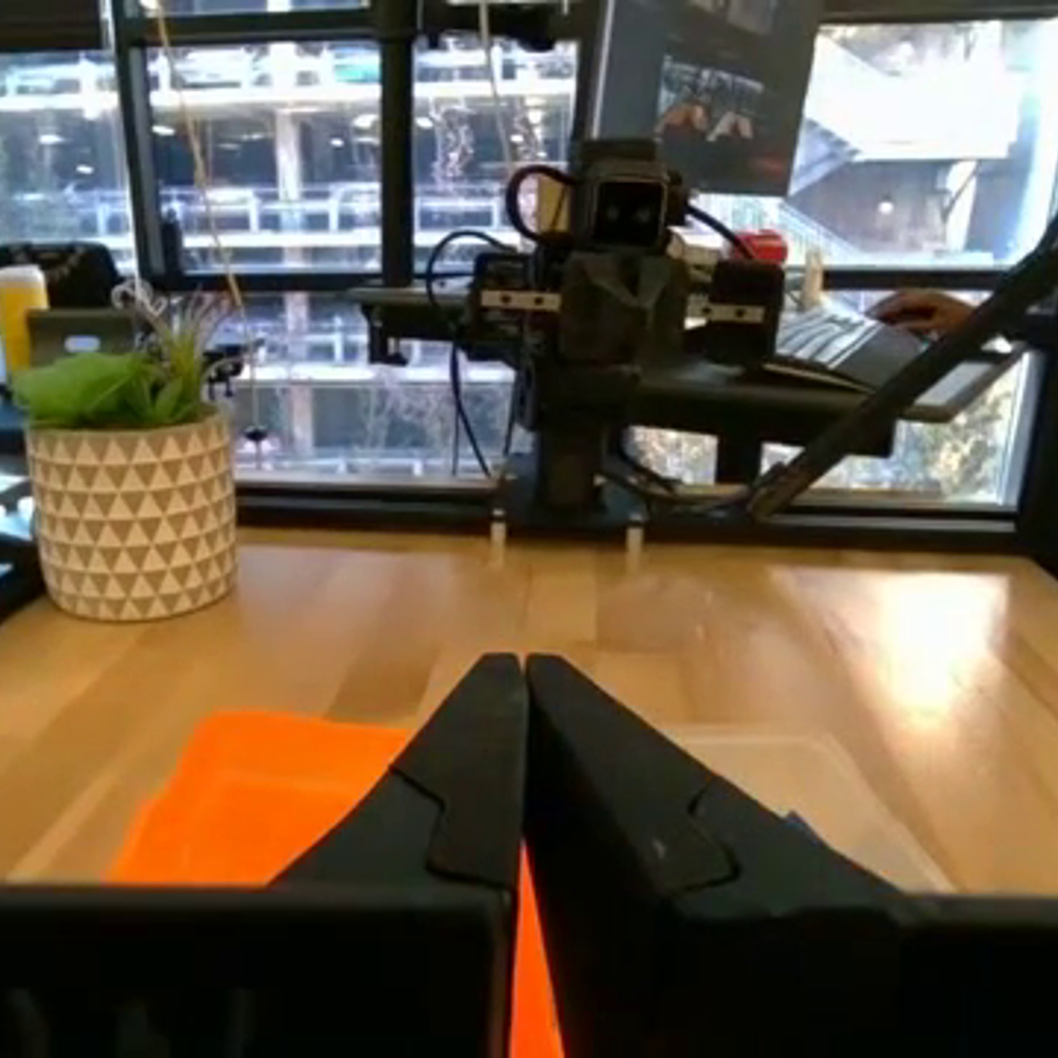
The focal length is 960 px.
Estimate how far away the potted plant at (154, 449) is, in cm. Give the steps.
Real size ~ 12.7 cm
Edges: (29, 458), (231, 445)
Apparent size = sqrt((231 - 29)**2 + (458 - 445)**2) = 202 px
Depth = focal length * real size / apparent size = 960 * 12.7 / 202 = 60.4 cm
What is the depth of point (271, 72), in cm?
282.4
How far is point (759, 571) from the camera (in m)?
0.704
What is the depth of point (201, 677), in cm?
55.2
